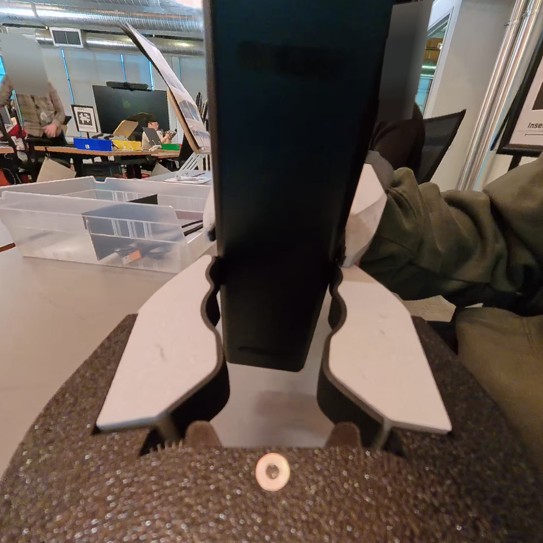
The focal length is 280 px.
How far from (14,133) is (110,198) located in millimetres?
3774

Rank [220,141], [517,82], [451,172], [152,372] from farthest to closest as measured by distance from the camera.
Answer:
[451,172]
[517,82]
[220,141]
[152,372]

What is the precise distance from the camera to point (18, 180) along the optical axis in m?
4.252

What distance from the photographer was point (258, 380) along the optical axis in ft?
0.762

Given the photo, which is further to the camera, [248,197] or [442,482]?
[248,197]

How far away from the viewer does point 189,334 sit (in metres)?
0.082

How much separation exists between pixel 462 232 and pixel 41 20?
25.903 feet

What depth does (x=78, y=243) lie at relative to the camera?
16.33 inches

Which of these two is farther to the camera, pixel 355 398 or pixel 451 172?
pixel 451 172

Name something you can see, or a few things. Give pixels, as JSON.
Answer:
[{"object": "clear bin", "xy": [88, 216]}]

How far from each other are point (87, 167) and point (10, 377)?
2.523 feet

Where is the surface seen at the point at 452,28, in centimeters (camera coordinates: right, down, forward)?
(202.5, -270.9, 316.9)

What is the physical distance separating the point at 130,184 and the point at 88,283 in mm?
282

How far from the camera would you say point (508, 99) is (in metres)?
2.932

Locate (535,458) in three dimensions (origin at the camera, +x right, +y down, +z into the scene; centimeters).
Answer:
(17.7, 12.5, 17.8)

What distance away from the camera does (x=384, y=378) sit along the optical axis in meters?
0.069

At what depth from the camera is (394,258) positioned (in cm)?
29.4

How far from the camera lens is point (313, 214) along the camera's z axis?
10.2 cm
